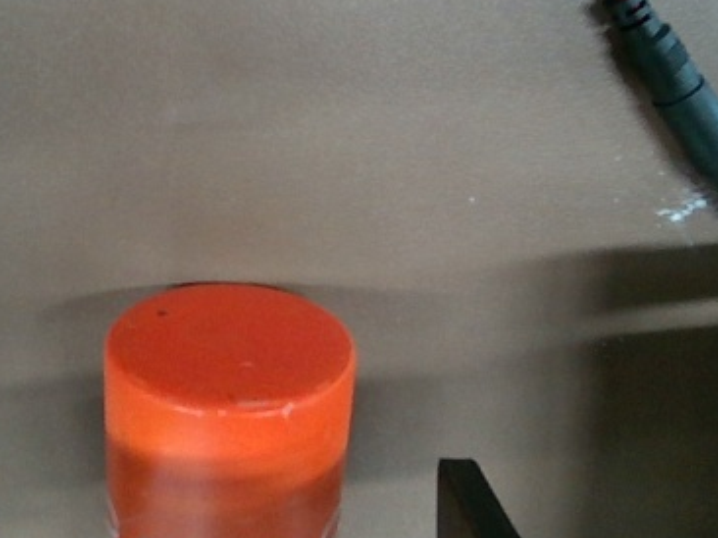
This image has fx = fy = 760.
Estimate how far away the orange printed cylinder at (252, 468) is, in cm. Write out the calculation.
Real size ~ 4.2 cm
Opposite edges: (106, 468), (344, 468)
Size in the image = 344 - 106 = 238 px
Distance from the camera = focal length * real size / size in the image = 760 * 4.2 / 238 = 13.4 cm
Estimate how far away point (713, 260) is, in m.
0.170
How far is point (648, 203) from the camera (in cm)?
16.4
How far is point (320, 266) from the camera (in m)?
0.162
